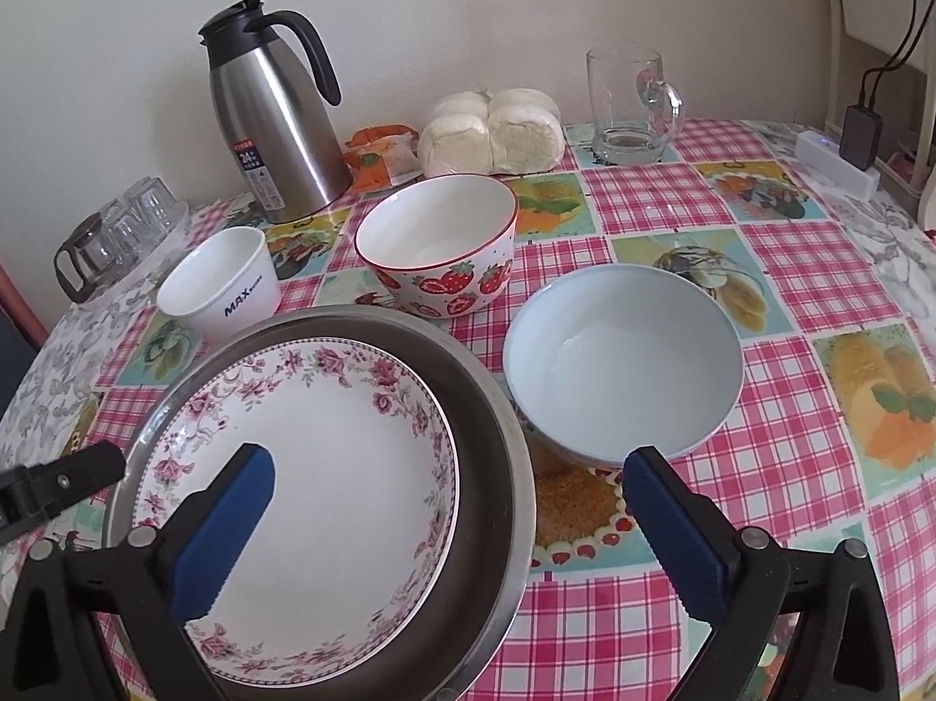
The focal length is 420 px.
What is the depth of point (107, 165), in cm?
59.4
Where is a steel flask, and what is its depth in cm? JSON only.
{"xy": [276, 116], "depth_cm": 39.4}
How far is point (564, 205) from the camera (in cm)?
35.1
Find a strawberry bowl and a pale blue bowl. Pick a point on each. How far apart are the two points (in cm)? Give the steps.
Strawberry bowl: pixel (437, 246), depth ≈ 33.3 cm
Pale blue bowl: pixel (623, 362), depth ≈ 20.6 cm
Offset across the image ≈ 12.9 cm
Depth offset = 33.3 - 20.6 = 12.7 cm
Straight-line distance = √(offset across the image² + depth offset²) = √(12.9² + 12.7²) = 18.1 cm
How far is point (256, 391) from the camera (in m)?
0.230
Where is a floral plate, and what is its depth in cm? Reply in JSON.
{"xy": [327, 478], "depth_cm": 19.9}
